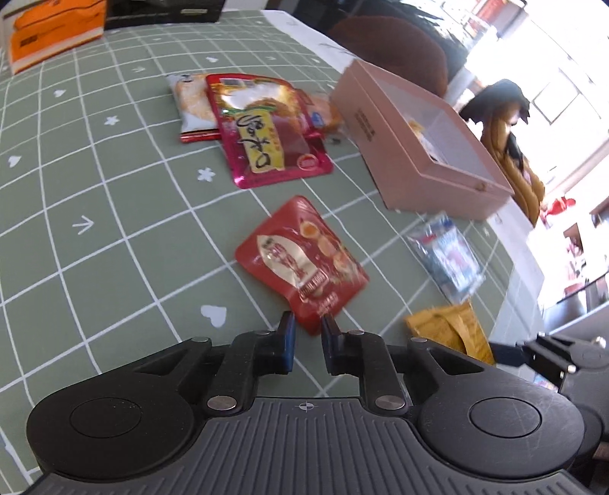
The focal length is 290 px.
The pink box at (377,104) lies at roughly 27.4 cm from the camera.
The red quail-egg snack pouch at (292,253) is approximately 7.6 cm in width.
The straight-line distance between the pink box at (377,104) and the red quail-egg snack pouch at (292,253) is 20.5 cm.
